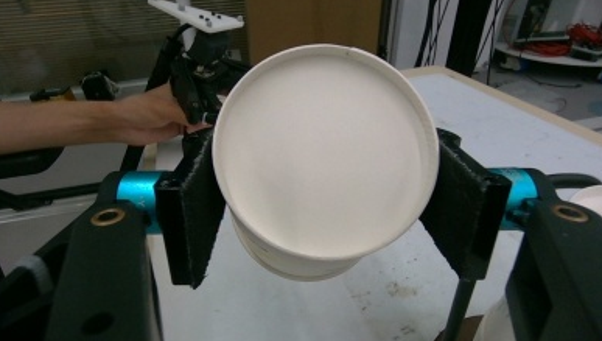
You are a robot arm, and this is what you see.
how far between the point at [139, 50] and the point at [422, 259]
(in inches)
88.1
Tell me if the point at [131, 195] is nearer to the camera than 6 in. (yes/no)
Yes
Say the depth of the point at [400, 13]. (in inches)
73.3
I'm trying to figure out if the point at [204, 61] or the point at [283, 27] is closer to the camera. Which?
point at [204, 61]
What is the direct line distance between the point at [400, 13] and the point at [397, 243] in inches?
74.3
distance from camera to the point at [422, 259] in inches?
10.5
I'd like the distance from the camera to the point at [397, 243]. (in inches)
11.1
